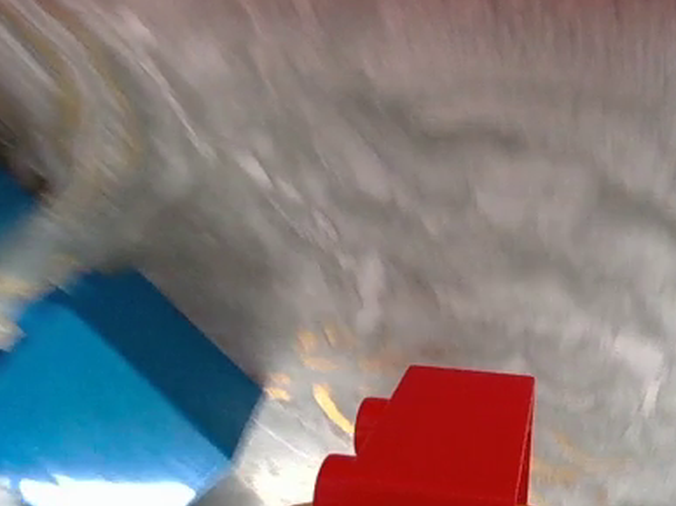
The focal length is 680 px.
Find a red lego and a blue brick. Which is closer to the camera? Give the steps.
Red lego: pixel (425, 501), depth ≈ 7.6 cm
Blue brick: pixel (110, 419), depth ≈ 11.2 cm
Comparison: 7.6 < 11.2
Closer: red lego
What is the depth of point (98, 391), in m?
0.111
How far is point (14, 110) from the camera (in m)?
0.130
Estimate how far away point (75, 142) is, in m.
0.132
